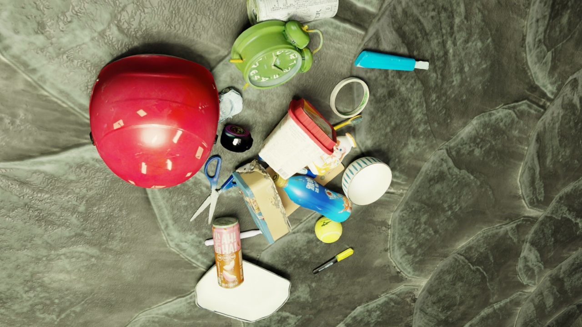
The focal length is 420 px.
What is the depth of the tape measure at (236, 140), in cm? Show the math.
Edges: (220, 139), (253, 139)
Physical size across the view ≈ 6.1 cm
Size in the image = 253 − 220 = 33 px
Distance from the camera = focal length × physical size / size in the image = 420 × 6.1 / 33 = 77.6 cm
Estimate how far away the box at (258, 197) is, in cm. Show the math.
Edges: (245, 164), (280, 237)
Physical size across the view ≈ 16.9 cm
Size in the image = √((280 − 245)² + (237 − 164)²) = 81 px
Distance from the camera = focal length × physical size / size in the image = 420 × 16.9 / 81 = 87.6 cm
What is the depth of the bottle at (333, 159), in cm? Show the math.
Edges: (313, 174), (352, 136)
Physical size across the view ≈ 11.4 cm
Size in the image = √((352 − 313)² + (174 − 136)²) = 54 px
Distance from the camera = focal length × physical size / size in the image = 420 × 11.4 / 54 = 88.7 cm
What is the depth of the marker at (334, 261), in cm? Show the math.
Edges: (313, 273), (353, 249)
Physical size across the view ≈ 12.6 cm
Size in the image = √((353 − 313)² + (273 − 249)²) = 47 px
Distance from the camera = focal length × physical size / size in the image = 420 × 12.6 / 47 = 112.6 cm
